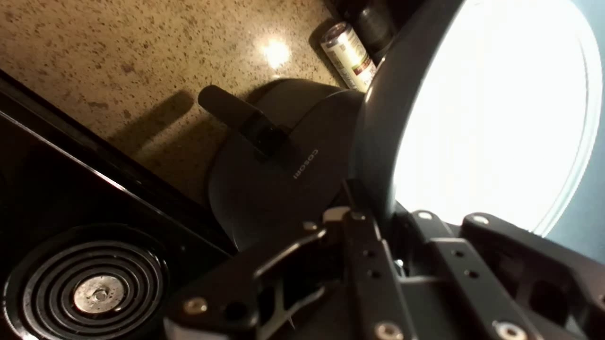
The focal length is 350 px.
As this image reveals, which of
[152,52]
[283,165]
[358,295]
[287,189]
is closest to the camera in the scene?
[358,295]

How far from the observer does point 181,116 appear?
47.5cm

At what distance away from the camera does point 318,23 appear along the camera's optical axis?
527 millimetres

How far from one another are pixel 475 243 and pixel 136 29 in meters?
0.447

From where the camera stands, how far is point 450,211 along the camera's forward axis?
23.4 centimetres

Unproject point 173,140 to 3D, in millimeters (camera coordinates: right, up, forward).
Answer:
(-181, 43, 478)

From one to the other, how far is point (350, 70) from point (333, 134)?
0.741 feet

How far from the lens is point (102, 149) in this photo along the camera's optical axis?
416 millimetres

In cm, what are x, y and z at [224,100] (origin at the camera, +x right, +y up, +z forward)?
(-9.3, 8.2, 40.4)

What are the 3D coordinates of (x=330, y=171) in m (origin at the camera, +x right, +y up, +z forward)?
(0.023, -0.001, 0.307)

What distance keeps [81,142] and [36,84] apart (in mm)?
84

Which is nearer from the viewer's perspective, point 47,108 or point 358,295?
point 358,295

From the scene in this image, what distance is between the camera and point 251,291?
91 mm

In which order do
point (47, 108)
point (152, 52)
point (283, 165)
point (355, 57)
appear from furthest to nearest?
1. point (355, 57)
2. point (152, 52)
3. point (47, 108)
4. point (283, 165)

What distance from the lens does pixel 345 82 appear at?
55.2 centimetres

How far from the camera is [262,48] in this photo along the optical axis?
0.499 metres

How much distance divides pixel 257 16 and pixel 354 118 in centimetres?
24.6

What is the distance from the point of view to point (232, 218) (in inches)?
15.56

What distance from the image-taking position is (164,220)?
1.478 feet

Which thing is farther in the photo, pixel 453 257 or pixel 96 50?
pixel 96 50

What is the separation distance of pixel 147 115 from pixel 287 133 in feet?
0.655

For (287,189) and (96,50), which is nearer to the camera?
(287,189)

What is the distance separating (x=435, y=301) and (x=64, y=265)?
44.9cm
